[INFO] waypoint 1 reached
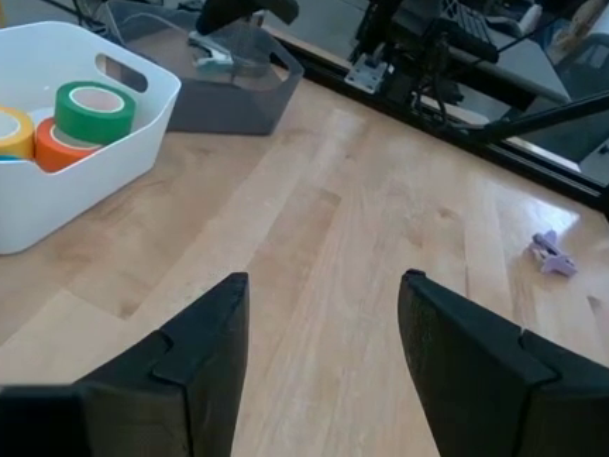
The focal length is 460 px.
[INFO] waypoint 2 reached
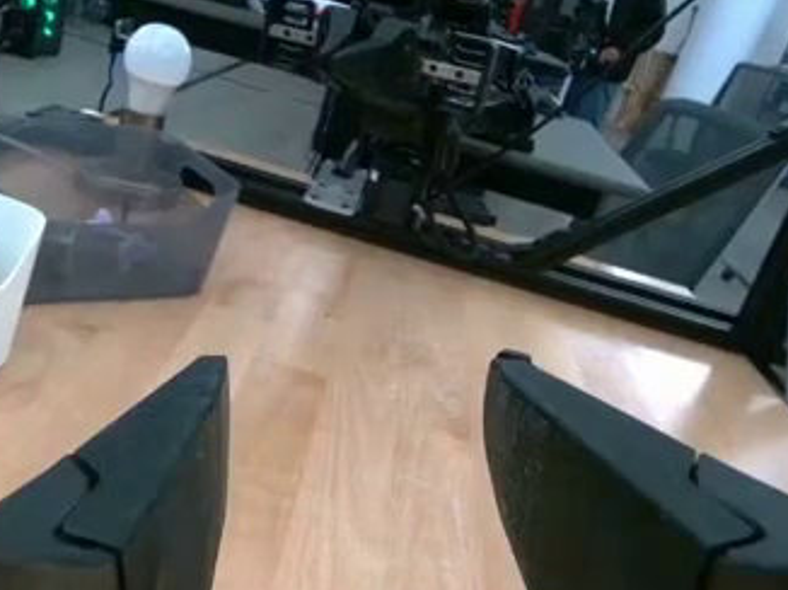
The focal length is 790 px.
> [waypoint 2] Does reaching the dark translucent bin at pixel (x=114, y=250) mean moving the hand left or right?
left
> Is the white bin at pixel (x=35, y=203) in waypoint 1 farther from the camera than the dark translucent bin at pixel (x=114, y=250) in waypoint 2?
No
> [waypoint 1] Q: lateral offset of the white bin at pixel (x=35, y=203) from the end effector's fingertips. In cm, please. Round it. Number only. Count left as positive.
+16
